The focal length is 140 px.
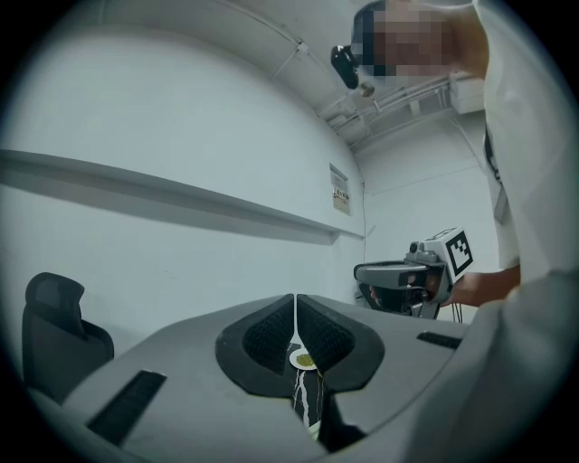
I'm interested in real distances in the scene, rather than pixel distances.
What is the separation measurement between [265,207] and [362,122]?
2109 millimetres

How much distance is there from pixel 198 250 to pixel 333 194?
4.353 feet

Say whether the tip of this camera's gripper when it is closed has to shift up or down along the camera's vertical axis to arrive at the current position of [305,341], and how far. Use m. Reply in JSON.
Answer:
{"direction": "down", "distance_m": 0.035}

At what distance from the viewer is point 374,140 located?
1919mm

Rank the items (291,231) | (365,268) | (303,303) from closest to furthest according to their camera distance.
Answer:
(303,303), (365,268), (291,231)

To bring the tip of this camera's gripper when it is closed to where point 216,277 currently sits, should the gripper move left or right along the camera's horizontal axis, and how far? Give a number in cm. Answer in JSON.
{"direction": "left", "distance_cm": 42.2}

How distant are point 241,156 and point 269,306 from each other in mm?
847

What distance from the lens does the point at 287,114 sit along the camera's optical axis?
1.087 metres

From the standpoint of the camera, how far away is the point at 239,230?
80.7 centimetres

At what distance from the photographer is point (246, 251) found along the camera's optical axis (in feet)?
2.676

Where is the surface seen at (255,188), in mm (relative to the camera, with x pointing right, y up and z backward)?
(-209, 244, -761)

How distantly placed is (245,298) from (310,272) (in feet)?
1.970

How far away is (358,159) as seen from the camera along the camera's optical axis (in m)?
2.126

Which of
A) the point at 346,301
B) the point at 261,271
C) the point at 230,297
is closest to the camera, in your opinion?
the point at 230,297

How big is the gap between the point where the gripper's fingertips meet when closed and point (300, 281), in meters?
1.022

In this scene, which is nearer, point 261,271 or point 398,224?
point 261,271

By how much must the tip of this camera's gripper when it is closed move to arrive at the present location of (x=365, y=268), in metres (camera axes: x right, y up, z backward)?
(0.099, -0.002, -0.071)

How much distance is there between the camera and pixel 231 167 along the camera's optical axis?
0.674 meters

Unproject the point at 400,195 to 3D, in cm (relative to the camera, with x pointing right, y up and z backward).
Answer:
(149.3, 47.6, -155.3)

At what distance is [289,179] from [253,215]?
0.373 meters

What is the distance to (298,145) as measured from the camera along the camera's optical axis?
43.68 inches

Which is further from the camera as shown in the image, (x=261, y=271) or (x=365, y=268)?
(x=261, y=271)

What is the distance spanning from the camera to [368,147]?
2.019 metres

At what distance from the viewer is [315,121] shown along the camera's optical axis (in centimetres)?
143.8

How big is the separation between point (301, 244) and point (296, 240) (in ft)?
0.216

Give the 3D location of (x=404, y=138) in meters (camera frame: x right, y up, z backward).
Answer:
(1.815, 1.472, -1.558)

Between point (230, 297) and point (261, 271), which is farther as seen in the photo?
point (261, 271)
